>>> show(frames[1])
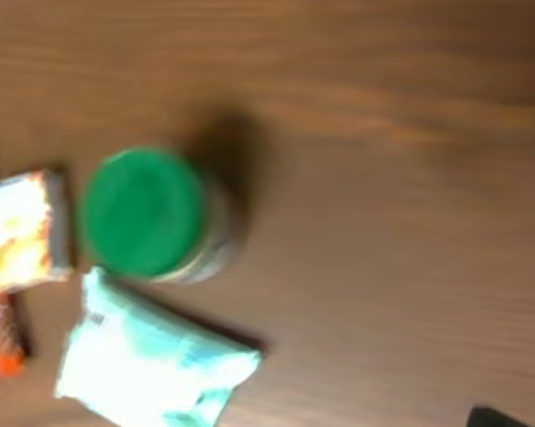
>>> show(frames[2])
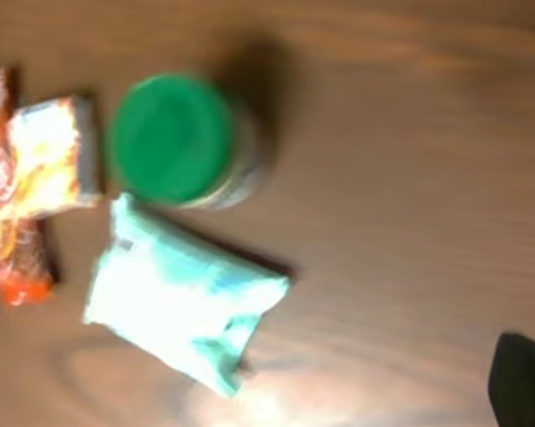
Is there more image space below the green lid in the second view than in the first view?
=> yes
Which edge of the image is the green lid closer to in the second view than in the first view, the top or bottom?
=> top
